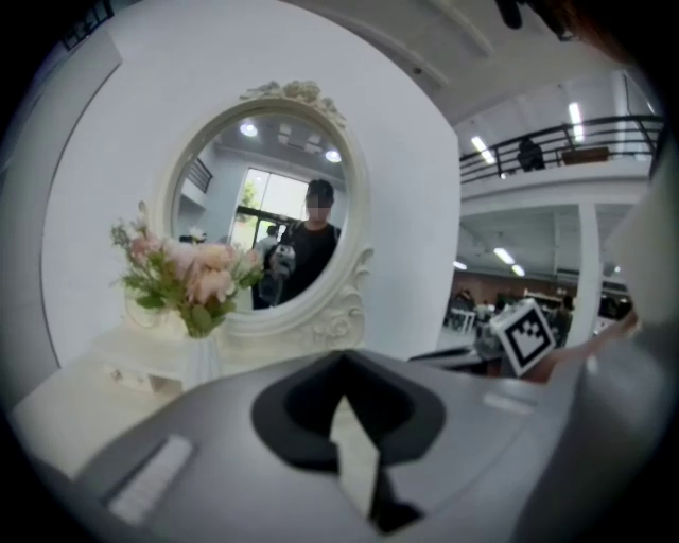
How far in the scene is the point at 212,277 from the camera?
0.532ft

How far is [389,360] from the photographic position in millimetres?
89

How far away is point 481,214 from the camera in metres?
2.009

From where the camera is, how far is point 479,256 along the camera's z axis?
12.063 ft

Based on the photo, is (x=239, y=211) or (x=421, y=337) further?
(x=421, y=337)

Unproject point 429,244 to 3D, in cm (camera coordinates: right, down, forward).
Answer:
(34.9, -10.7, 58.6)

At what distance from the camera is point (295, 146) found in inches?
14.91

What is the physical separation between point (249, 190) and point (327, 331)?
1.414ft

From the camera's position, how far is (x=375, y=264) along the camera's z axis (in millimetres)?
494

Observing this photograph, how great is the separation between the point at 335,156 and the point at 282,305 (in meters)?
0.435

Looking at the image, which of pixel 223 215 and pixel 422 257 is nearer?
pixel 223 215

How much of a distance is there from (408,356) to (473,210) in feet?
8.955

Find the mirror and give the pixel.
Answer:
(281, 212)

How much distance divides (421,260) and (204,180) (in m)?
0.742

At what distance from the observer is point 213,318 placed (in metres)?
0.174

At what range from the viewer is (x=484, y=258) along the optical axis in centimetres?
364.7

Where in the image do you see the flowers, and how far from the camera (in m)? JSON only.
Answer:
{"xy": [192, 277], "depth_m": 0.142}

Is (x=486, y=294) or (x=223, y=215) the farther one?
(x=486, y=294)

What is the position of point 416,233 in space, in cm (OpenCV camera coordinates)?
(27.8, -13.9, 55.2)
